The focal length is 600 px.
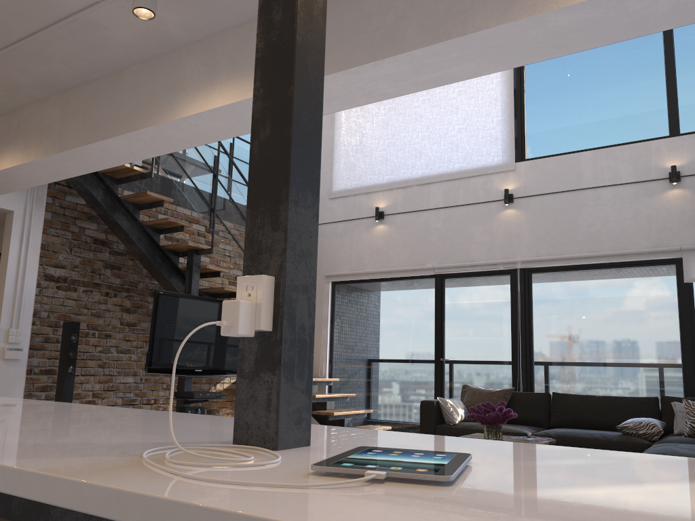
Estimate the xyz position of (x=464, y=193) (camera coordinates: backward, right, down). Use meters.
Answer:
(-7.33, 1.43, -0.93)

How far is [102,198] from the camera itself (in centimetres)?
557

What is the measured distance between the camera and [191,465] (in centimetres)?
83

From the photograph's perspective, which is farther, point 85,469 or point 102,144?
point 102,144

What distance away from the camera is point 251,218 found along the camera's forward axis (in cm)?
111

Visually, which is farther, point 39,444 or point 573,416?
point 573,416

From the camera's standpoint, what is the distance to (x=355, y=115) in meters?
8.40

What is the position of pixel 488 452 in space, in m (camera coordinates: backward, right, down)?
(-1.07, 0.25, 0.32)

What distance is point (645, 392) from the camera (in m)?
6.01

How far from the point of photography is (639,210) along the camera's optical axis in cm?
623

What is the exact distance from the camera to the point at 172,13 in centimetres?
316

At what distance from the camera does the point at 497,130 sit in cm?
722

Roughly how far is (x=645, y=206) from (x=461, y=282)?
7.07 ft

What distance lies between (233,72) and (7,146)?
224cm

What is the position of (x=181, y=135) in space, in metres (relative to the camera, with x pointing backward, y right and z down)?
(-3.64, -1.00, -0.81)

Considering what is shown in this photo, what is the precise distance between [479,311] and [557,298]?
2.97 ft

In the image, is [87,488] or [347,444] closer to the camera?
[87,488]

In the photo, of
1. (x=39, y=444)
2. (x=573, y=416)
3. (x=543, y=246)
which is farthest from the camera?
(x=543, y=246)

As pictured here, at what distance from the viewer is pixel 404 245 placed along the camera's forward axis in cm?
767

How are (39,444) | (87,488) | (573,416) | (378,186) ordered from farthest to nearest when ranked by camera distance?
(378,186) → (573,416) → (39,444) → (87,488)

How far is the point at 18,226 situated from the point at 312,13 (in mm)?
5071

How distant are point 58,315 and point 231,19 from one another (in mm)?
3650

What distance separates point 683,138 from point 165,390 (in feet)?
19.9
